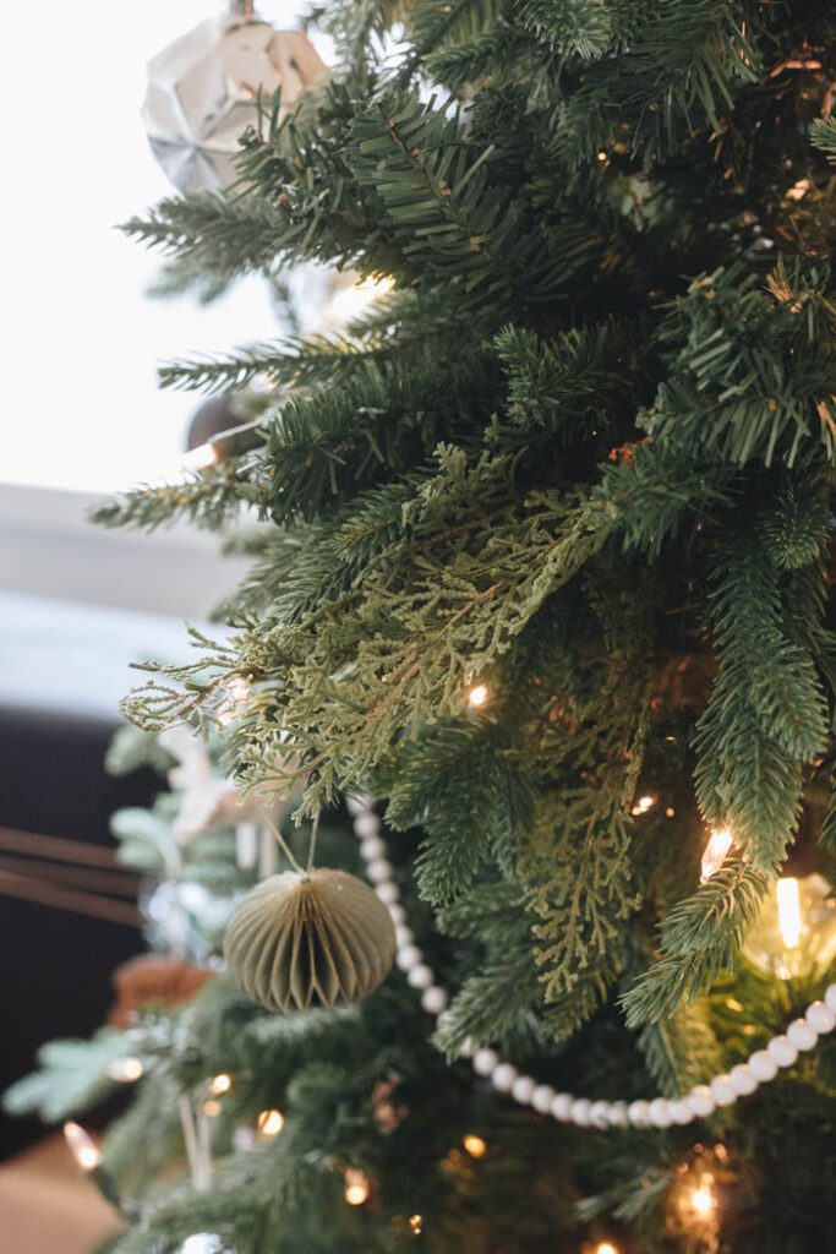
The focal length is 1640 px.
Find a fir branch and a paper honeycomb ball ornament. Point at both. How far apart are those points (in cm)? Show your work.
Fir branch: at (697, 943), depth ≈ 62.1 cm
Paper honeycomb ball ornament: at (310, 941), depth ≈ 75.2 cm
Offset in the image plane ≈ 15.7 cm
Depth offset = 75.2 − 62.1 = 13.1 cm
Distance = √(offset in the image plane² + depth offset²) = √(15.7² + 13.1²) = 20.4 cm
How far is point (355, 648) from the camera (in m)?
0.647
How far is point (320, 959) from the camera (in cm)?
75.8
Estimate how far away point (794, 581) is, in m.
0.659
